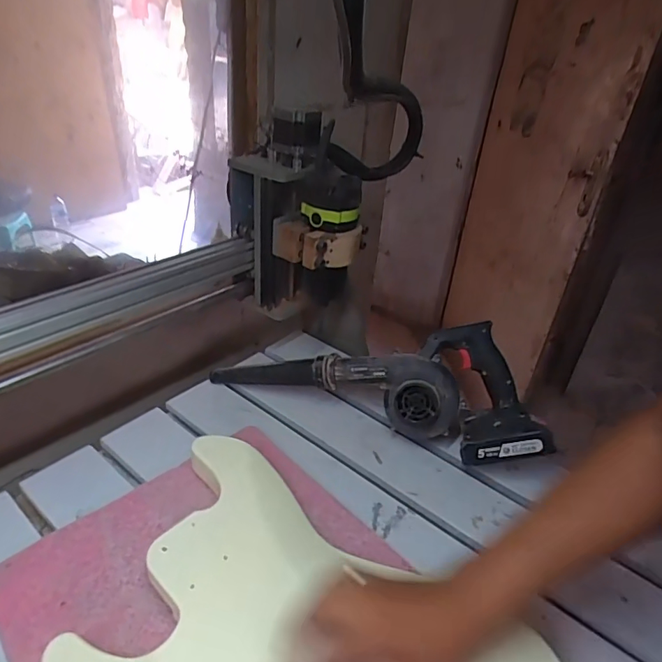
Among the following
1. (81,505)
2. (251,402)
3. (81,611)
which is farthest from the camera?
(251,402)

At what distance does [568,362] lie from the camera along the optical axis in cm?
200.8

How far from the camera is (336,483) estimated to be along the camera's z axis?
629mm

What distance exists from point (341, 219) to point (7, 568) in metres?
0.536

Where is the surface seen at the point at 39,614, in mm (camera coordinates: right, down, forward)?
(-274, 266, 460)

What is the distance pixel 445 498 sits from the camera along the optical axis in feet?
2.046

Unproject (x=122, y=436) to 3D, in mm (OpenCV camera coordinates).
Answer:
(-282, 142, 663)

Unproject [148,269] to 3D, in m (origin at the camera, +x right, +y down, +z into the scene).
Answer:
(-0.232, -0.078, 0.622)

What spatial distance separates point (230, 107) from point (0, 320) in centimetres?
59.7

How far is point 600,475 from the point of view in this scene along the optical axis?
0.412 metres

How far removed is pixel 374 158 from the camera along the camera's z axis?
1278 mm

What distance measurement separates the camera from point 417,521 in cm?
59.3

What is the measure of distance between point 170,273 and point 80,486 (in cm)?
28.5

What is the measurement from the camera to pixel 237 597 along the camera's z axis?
0.445 m

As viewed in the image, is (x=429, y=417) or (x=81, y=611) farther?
(x=429, y=417)

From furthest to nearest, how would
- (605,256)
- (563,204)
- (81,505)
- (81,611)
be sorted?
(605,256), (563,204), (81,505), (81,611)

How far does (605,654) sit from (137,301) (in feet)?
2.070

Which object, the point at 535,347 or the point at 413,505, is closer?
the point at 413,505

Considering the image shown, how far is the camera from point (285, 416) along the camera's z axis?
733 millimetres

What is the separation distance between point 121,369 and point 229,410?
347 millimetres

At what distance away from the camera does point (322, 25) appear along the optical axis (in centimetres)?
73.9

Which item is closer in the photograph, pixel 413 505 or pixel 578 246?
pixel 413 505

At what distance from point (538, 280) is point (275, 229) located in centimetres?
110.7
